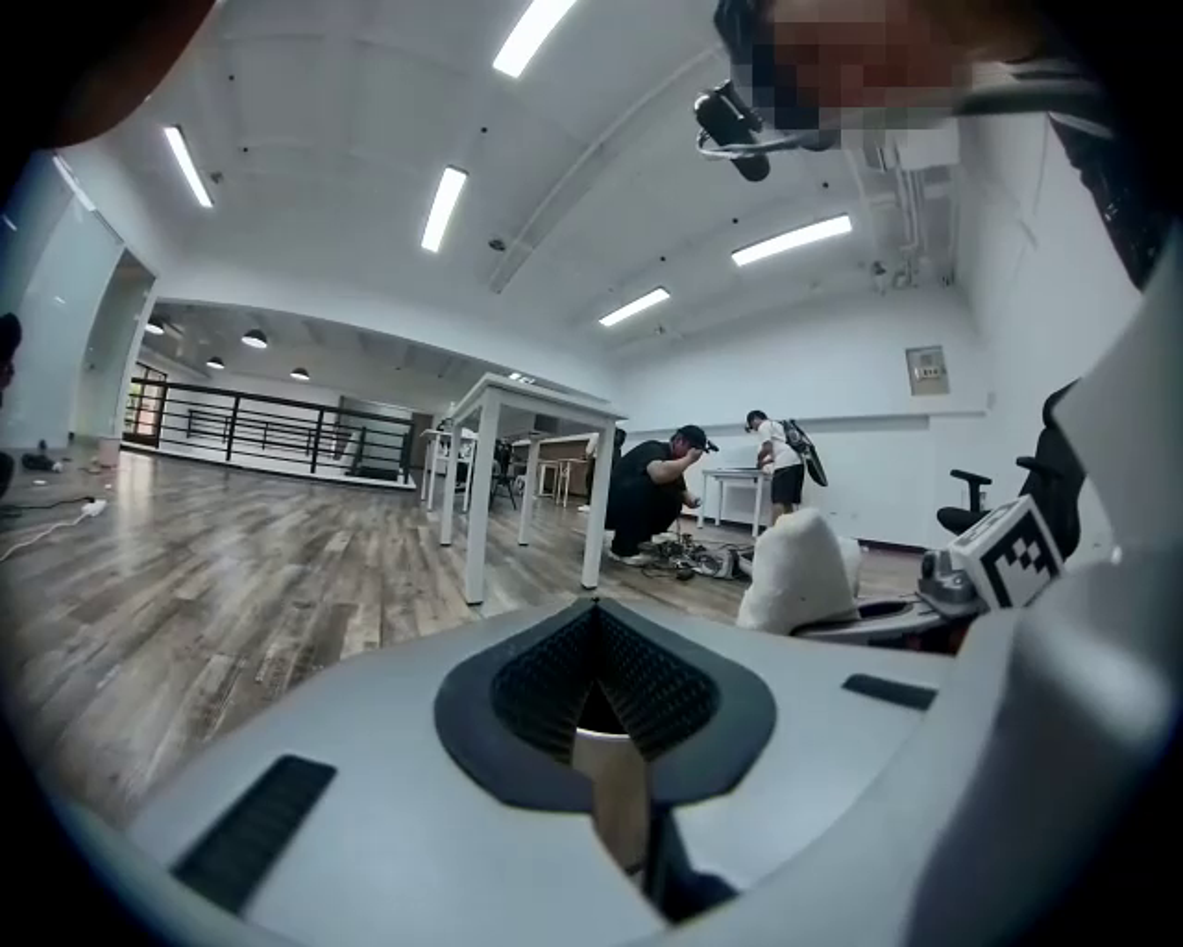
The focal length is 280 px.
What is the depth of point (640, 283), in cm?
365.1
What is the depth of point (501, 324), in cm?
420.2
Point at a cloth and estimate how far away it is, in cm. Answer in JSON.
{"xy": [793, 574], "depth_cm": 14.8}
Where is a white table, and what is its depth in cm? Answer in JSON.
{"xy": [487, 487], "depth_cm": 86.3}
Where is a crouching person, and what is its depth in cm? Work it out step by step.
Position in the image: (653, 498)
Edges: (611, 530), (700, 429)
Span in pixels = √((700 − 611)² + (530 − 429)²) = 135 px
Actual span ≈ 81.8 cm
Distance from the camera = focal length × actual span ÷ span in pixels = 280 × 81.8 ÷ 135 = 169.7 cm
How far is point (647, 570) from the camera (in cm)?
143.7
